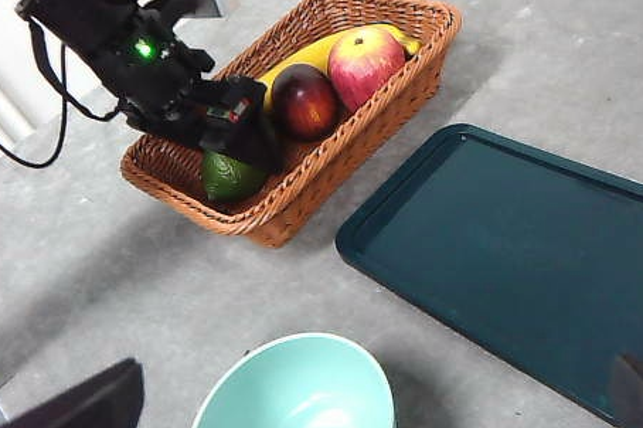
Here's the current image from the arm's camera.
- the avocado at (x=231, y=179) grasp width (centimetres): 4.7
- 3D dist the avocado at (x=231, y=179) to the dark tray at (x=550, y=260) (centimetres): 26.5
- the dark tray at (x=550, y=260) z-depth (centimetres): 43.6
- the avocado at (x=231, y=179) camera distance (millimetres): 532
